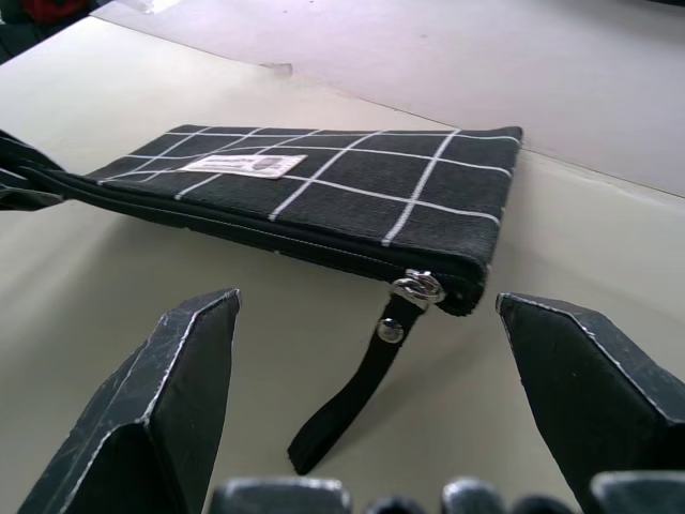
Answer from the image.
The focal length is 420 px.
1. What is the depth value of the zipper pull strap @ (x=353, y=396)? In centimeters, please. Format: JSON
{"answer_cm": 13.4}
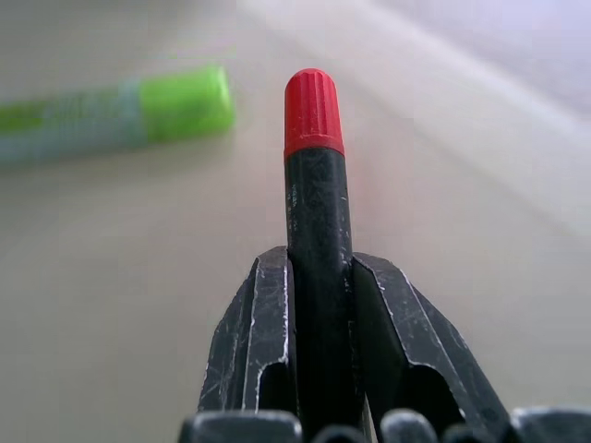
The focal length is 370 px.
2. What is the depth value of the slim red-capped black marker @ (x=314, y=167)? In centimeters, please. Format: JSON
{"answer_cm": 9.7}
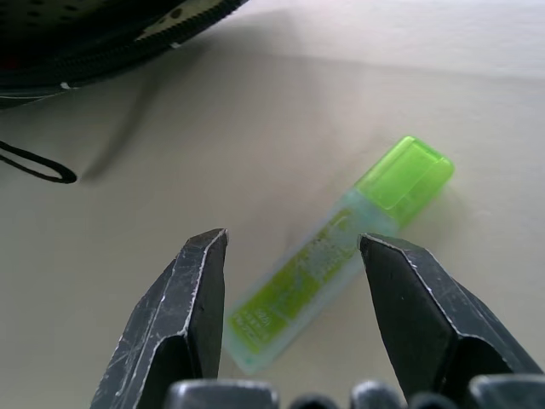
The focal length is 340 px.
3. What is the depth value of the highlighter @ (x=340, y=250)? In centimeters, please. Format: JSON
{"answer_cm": 12.5}
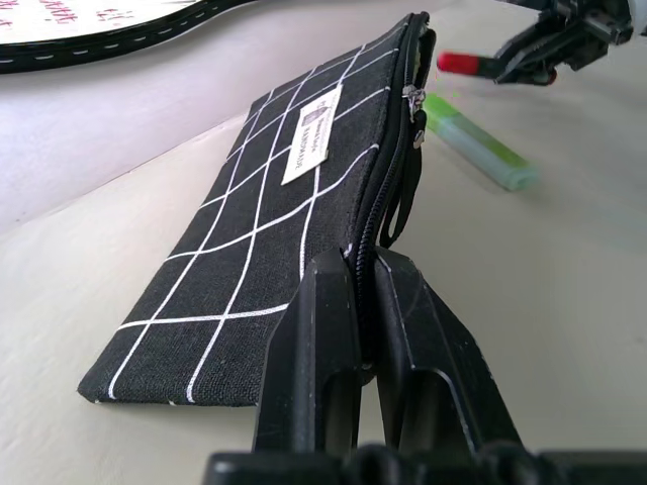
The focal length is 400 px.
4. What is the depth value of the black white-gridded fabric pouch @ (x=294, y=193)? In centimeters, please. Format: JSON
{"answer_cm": 15.6}
